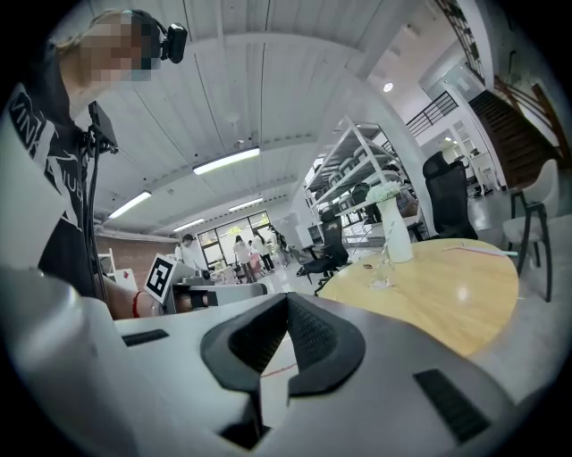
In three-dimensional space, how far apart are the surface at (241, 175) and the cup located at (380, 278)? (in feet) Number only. 12.3
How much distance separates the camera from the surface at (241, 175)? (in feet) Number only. 11.1
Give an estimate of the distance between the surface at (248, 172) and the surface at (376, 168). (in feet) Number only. 10.1
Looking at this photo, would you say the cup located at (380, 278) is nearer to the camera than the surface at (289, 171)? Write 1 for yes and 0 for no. 1
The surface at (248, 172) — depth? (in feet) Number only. 11.1
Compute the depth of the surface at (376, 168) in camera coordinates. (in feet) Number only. 3.9
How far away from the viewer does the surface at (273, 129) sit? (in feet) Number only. 7.4
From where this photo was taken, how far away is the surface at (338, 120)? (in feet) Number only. 6.6
